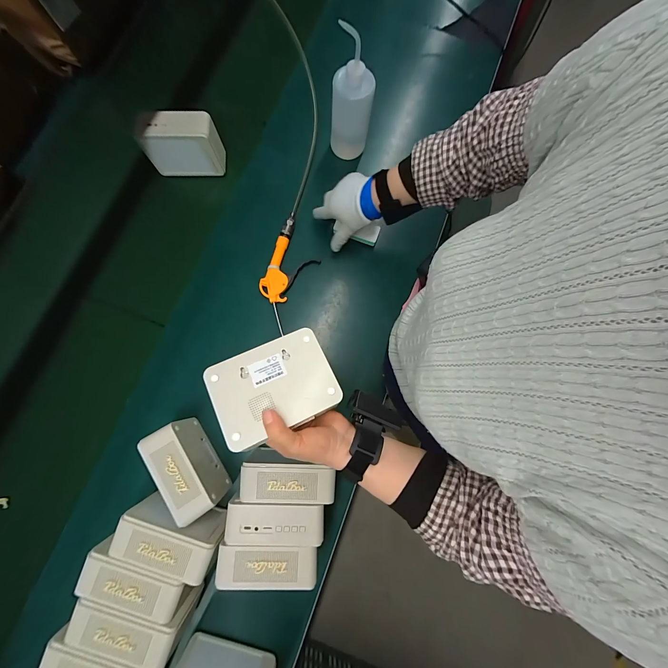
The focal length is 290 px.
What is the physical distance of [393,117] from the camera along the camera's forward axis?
0.803 metres

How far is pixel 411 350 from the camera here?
362 mm

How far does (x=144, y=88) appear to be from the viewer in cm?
71.1

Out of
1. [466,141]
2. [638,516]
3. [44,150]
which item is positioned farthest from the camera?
[44,150]

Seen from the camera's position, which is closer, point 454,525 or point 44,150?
point 454,525

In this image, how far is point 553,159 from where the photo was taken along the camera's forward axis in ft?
0.730

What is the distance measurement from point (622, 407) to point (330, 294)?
18.34 inches

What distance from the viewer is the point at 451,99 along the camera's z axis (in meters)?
0.685

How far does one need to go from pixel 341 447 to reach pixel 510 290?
0.230m

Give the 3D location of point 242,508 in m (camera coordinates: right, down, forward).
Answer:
(-0.129, 0.246, 0.404)

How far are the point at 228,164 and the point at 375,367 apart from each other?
0.543 meters

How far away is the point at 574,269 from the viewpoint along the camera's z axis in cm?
17.9

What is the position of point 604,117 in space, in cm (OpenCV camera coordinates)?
(17.6, -14.0, 18.6)

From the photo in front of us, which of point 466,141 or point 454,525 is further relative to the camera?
point 466,141

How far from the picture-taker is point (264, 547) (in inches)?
15.72

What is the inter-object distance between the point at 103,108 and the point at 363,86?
63.9 centimetres

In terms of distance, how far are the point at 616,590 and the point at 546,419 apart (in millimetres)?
91

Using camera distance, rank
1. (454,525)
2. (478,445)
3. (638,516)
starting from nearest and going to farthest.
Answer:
(638,516), (478,445), (454,525)

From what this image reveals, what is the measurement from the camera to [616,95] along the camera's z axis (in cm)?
18.0

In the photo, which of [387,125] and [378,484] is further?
[387,125]

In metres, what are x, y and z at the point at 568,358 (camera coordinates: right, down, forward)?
(0.140, 0.015, 0.172)

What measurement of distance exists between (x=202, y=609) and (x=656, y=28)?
2.661 feet

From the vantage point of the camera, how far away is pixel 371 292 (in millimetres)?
582
